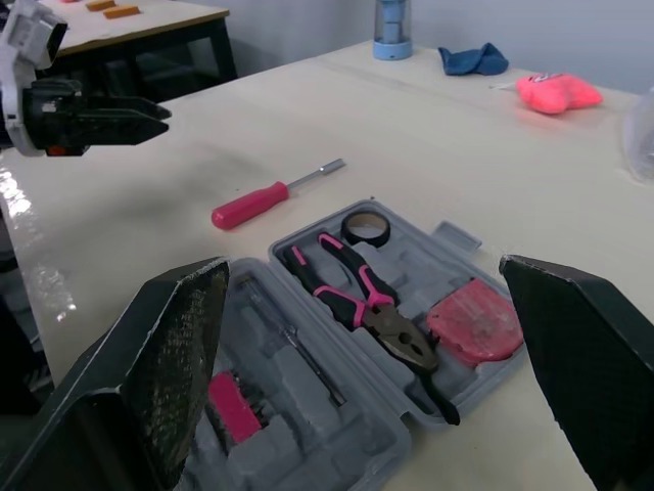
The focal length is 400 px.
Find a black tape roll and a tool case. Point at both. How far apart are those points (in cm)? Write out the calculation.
Black tape roll: at (360, 219), depth ~ 36.7 cm
Tool case: at (317, 444), depth ~ 22.2 cm
Offset in the image plane ~ 13.9 cm
Depth offset = 36.7 - 22.2 = 14.5 cm
Total distance = sqrt(offset in the image plane**2 + depth offset**2) = sqrt(13.9**2 + 14.5**2) = 20.1 cm
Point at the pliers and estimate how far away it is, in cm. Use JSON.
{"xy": [375, 314], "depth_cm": 27.9}
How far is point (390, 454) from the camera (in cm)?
21.2
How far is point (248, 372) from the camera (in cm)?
25.5
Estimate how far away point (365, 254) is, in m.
0.328
